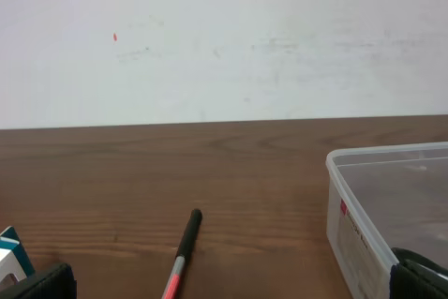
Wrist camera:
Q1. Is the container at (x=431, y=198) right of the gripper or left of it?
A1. right

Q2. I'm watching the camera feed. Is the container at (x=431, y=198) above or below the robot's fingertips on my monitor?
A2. above

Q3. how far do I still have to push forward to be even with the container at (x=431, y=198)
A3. 9.3 in

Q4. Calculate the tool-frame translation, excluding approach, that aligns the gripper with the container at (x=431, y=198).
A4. right by 8.9 in, down by 4.5 in

